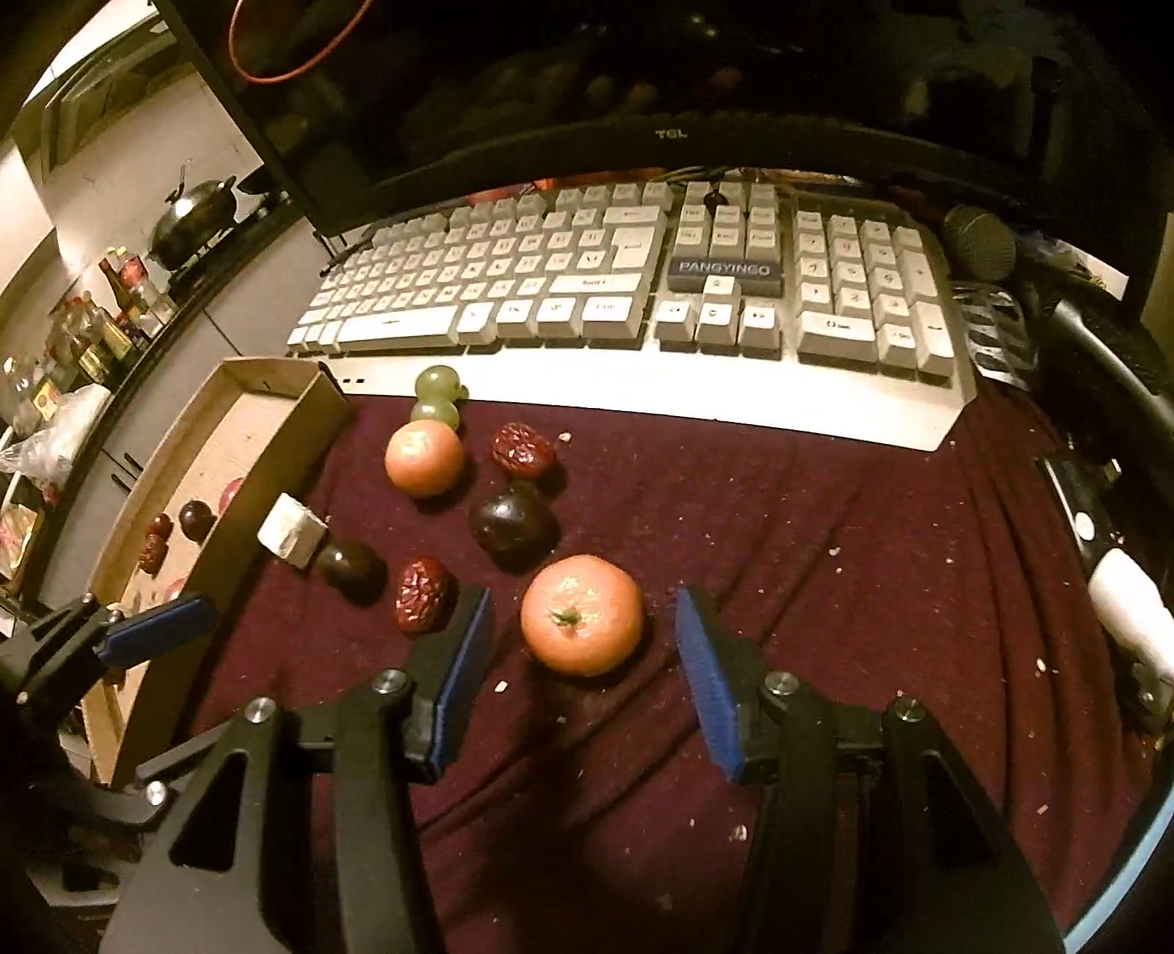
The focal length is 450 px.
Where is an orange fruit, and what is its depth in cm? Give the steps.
Pixel: (580, 607)
Opposite edges: (520, 615), (642, 615)
Apparent size = 642 - 520 = 122 px
Real size ≈ 3.5 cm
Distance from the camera = focal length × real size / apparent size = 450 × 3.5 / 122 = 12.9 cm
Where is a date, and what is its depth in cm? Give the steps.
Pixel: (523, 452)
Opposite edges: (506, 471), (538, 433)
Apparent size = √((538 - 506)² + (471 - 433)²) = 50 px
Real size ≈ 1.9 cm
Distance from the camera = focal length × real size / apparent size = 450 × 1.9 / 50 = 17.1 cm
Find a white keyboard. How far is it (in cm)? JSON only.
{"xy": [808, 312], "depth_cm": 16.3}
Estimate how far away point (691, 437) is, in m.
0.174
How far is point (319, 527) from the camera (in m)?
0.191
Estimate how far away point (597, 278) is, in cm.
20.7
